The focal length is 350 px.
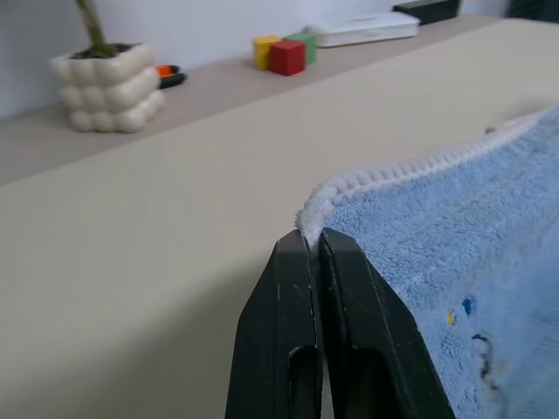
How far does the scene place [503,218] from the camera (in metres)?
0.129

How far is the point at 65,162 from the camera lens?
1.121ft

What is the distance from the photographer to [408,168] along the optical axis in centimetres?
11.7

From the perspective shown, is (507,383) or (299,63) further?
(299,63)

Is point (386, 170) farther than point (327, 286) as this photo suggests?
Yes

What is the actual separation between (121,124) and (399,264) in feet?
1.221

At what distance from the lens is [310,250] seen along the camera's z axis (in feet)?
0.282

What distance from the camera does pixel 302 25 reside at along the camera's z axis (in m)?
0.659

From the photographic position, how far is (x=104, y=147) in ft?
1.200

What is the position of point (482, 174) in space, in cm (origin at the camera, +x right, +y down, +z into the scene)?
(8.3, -1.5, 13.8)

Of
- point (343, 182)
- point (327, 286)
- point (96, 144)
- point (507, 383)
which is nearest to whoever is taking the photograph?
point (327, 286)

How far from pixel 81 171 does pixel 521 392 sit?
0.359 m

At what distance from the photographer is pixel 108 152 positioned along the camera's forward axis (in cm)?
35.7

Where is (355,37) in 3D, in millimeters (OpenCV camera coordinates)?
(139, -312, 616)

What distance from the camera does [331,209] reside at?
0.100m

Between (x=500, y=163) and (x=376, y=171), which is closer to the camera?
(x=376, y=171)

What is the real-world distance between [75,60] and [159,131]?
112 millimetres

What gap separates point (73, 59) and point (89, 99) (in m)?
0.043

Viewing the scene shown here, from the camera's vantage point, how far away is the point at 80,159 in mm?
348

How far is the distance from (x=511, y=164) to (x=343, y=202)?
9.5cm

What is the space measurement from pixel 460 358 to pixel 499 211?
0.057 meters

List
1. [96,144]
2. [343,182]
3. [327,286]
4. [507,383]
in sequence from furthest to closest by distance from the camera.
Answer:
[96,144] > [507,383] > [343,182] > [327,286]

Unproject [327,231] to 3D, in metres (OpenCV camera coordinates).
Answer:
(0.013, 0.006, 0.090)
